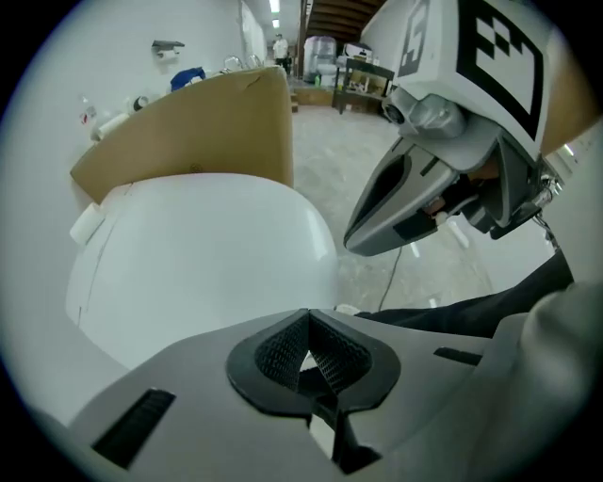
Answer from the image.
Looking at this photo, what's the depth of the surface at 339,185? 38.5 in
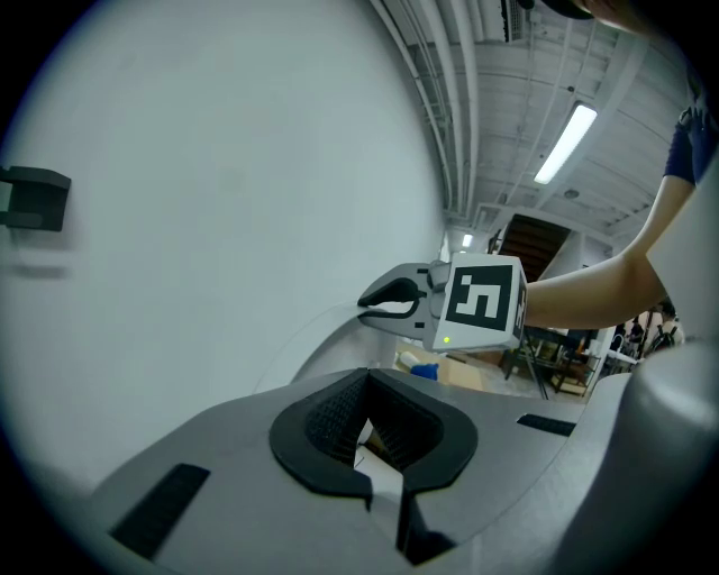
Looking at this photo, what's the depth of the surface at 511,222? 107.8 in
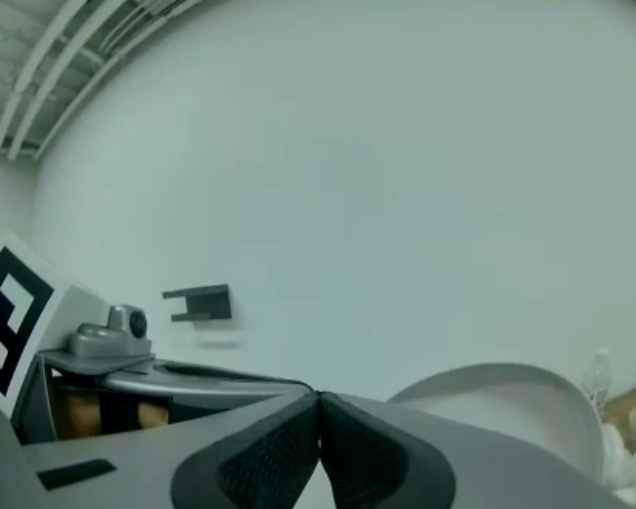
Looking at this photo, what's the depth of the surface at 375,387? 19.5 in
